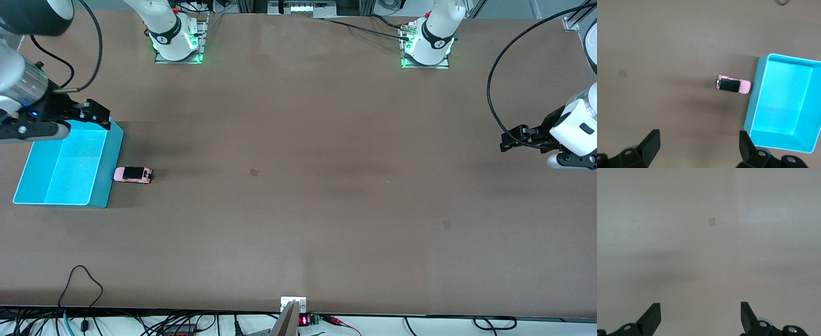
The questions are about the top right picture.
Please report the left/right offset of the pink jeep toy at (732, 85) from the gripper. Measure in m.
0.097 m right, more or less.
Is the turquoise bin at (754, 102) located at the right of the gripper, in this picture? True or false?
true
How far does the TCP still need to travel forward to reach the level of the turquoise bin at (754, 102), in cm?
Around 27.5 cm to go.
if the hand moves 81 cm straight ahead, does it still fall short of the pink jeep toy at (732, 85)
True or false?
false
